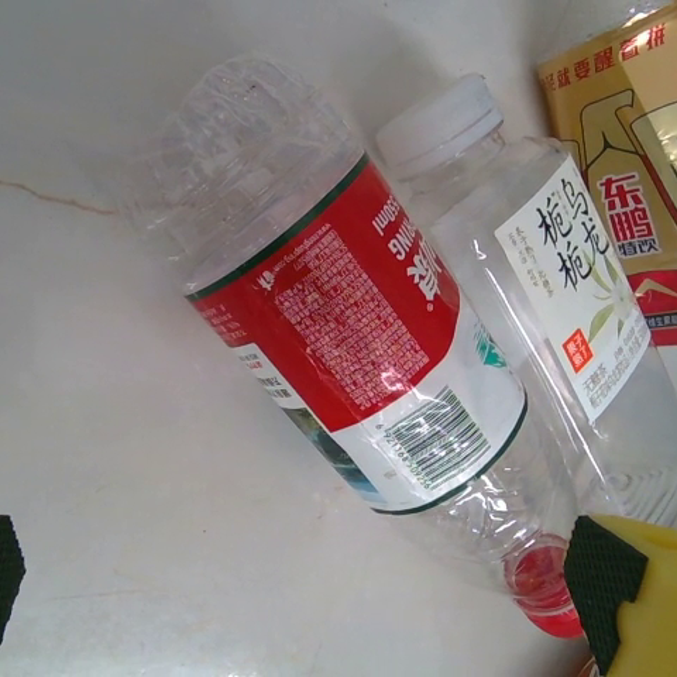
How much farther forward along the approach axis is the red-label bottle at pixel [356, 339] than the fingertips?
5.8 cm
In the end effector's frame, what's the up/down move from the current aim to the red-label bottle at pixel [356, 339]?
up by 1.1 cm
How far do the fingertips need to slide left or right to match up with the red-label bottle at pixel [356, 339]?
right by 1.7 cm
